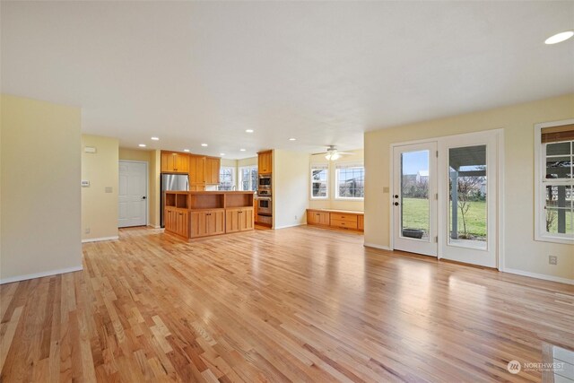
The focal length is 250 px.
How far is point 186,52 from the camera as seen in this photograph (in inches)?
87.2

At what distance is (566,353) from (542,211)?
258 cm

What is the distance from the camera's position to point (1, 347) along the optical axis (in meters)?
1.89

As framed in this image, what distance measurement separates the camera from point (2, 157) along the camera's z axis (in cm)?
318

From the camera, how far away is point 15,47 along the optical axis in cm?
216

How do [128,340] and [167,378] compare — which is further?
[128,340]

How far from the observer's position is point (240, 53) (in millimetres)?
2221

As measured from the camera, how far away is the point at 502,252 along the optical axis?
3.68m

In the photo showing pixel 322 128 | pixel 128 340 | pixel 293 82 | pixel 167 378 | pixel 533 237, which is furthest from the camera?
pixel 322 128

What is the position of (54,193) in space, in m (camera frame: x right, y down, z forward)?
(-3.36, 0.03, 3.54)

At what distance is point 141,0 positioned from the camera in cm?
161

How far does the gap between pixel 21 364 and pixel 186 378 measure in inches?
47.8

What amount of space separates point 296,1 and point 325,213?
676 centimetres

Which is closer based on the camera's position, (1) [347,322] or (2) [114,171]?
(1) [347,322]

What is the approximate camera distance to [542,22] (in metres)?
1.82

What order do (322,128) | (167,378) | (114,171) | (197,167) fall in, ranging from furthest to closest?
1. (197,167)
2. (114,171)
3. (322,128)
4. (167,378)

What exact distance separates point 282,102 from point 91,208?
519 cm

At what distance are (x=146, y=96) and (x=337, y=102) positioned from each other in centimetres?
262

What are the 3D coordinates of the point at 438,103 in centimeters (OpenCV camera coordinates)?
(216, -126, 351)

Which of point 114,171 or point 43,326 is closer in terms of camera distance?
point 43,326

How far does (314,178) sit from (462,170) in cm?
504

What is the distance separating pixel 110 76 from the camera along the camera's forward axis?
2.72 m

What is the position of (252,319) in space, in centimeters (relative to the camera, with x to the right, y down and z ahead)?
(-33, 122, 232)
